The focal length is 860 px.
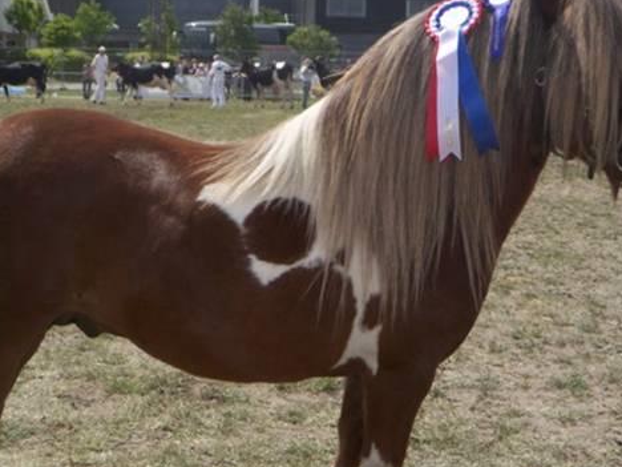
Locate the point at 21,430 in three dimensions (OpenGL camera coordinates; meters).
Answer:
(-1.44, -0.98, -4.31)

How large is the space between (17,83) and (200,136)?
16528 mm

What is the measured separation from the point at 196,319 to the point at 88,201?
558 millimetres

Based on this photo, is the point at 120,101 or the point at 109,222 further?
the point at 120,101

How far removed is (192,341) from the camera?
9.72 ft

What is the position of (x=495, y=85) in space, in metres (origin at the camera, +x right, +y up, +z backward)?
(0.59, 0.47, -2.78)

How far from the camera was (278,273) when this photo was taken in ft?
9.40

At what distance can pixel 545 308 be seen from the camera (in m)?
6.64

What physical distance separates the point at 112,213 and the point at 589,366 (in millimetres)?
3636

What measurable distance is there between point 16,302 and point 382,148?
141 cm

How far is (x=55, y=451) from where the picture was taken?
411cm

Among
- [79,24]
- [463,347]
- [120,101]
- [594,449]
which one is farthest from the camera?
[79,24]

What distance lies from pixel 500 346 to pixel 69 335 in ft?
9.47

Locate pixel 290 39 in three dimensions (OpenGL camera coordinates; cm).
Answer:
(-133, 1248, -5544)

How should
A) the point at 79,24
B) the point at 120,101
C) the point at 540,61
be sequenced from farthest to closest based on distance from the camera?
the point at 79,24 > the point at 120,101 > the point at 540,61

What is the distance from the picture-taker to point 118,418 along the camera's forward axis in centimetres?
448

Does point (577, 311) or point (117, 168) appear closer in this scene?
point (117, 168)

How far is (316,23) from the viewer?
7276 cm

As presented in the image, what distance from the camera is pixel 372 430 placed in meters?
3.03

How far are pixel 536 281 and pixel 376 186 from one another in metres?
4.93

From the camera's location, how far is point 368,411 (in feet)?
9.95

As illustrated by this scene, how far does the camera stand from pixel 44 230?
3001 mm

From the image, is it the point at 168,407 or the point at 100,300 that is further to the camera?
the point at 168,407
